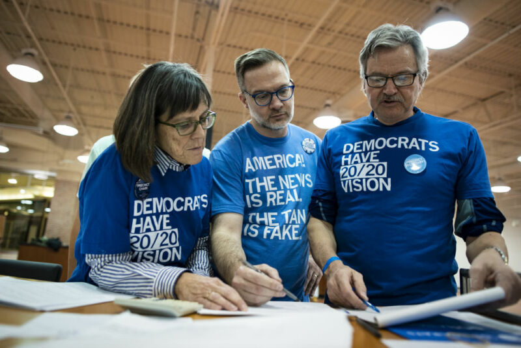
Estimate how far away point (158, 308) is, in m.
0.729
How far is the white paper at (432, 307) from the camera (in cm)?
66.3
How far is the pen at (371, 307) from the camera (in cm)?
98.0
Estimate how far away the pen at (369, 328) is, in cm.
68.0
